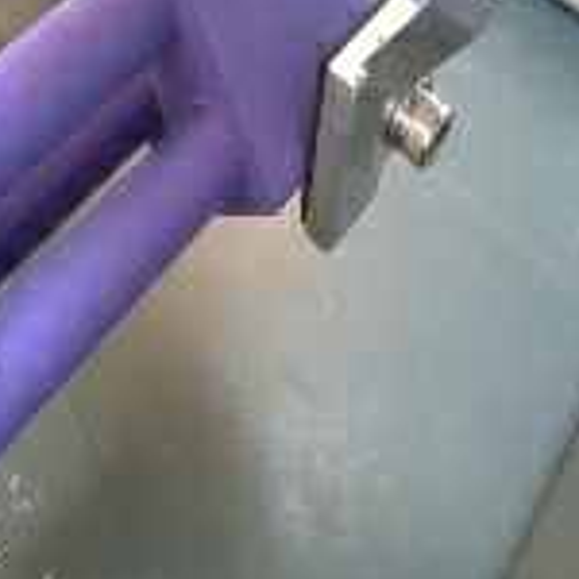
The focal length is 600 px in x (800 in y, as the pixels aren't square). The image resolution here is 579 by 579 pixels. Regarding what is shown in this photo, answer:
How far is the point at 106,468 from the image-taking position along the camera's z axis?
0.205 meters

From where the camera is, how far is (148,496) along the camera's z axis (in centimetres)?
20.4

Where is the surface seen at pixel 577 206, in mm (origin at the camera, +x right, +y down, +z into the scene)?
(126, -28, 282)

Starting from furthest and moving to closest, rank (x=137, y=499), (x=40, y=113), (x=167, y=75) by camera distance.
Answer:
(x=137, y=499) → (x=167, y=75) → (x=40, y=113)

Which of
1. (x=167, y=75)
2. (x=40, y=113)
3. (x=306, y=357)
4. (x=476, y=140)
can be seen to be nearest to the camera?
(x=40, y=113)

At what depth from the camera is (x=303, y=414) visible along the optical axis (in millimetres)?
224

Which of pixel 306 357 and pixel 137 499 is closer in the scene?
pixel 137 499

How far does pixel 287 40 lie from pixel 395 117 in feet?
0.080

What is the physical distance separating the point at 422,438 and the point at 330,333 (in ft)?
0.142

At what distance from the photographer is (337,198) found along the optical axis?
0.124 meters

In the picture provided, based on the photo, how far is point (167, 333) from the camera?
0.747 feet

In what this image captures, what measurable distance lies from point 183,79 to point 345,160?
0.114 feet

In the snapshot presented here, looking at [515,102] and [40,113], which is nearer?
[40,113]

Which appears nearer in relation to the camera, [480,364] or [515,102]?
[480,364]

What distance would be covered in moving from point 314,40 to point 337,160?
0.067 feet

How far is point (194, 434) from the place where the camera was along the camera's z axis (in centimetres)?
21.5

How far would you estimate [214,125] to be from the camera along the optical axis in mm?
116

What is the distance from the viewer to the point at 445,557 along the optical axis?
213 mm

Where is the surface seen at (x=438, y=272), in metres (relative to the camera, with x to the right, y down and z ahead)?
(0.060, -0.006, 0.257)

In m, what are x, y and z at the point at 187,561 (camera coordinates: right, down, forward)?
(-0.033, 0.066, 0.198)

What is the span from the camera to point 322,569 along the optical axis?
20.5 cm

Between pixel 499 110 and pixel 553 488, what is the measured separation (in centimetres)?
14.0

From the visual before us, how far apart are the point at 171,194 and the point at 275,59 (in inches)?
1.13
